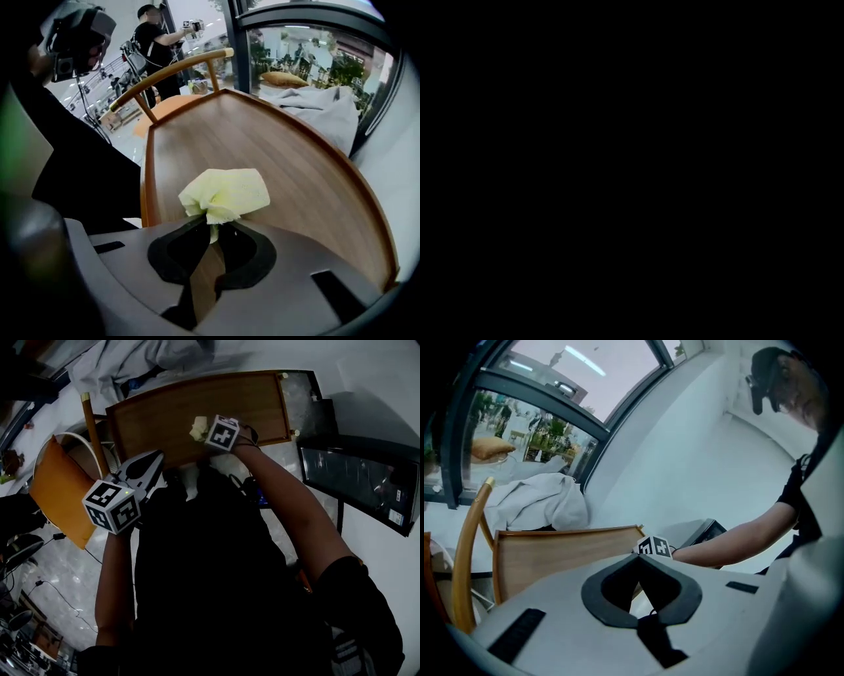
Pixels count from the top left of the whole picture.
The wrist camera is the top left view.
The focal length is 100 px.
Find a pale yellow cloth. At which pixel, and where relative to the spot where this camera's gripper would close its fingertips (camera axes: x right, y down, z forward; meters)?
[226, 192], offset (0.019, -0.027, -0.007)

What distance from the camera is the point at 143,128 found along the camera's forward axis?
21.66 inches

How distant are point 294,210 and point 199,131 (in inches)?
8.36

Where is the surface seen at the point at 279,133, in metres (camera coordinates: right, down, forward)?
(0.114, -0.059, 0.151)

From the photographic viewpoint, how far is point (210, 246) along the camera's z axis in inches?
3.76

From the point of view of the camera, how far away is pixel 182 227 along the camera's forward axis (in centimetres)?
7.3

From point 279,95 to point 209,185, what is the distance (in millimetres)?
680

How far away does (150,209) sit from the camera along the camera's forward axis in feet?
0.408

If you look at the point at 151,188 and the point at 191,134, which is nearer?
the point at 151,188

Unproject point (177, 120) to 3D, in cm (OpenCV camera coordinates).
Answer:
(-10.7, -13.5, 26.0)

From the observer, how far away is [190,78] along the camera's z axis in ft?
5.418

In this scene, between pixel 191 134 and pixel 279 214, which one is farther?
pixel 191 134

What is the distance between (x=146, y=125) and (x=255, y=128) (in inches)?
27.05

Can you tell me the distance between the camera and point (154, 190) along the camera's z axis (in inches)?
5.89

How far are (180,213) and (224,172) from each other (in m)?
0.080

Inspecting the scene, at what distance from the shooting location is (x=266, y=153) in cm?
13.9

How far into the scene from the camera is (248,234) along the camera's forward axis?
65 mm
